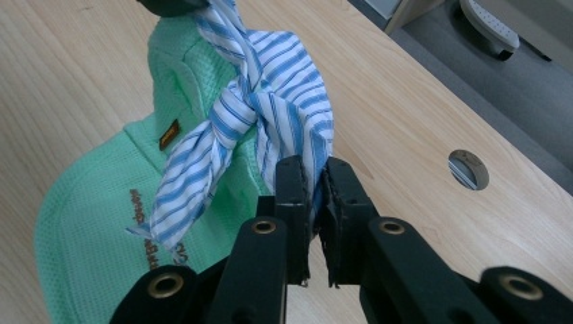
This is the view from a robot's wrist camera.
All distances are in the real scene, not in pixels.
- direct distance pixel [115, 39]–pixel [69, 60]: 0.05 m
- pixel [306, 174] z-depth: 0.09 m
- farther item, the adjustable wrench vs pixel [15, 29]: no adjustable wrench in this image
- foreground pick, the knot vs pixel [569, 204]: the knot
- foreground pick, pixel [547, 280] vs the green cloth at [88, 223]: the green cloth at [88, 223]
- pixel of the striped cloth: [297, 128]
